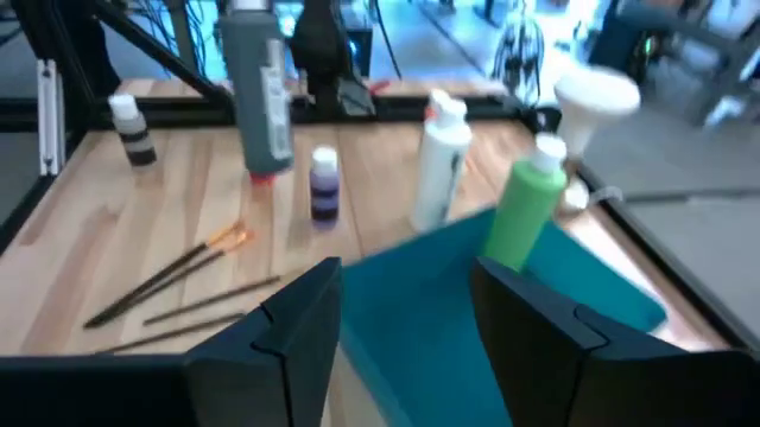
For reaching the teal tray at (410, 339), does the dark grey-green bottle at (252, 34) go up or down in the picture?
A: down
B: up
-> A
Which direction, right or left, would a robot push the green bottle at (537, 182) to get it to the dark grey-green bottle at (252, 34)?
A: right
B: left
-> B
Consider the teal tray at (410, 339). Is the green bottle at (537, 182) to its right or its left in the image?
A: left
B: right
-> B
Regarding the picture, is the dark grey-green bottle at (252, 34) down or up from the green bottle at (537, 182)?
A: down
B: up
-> B
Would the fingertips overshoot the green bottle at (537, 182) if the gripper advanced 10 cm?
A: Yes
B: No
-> B
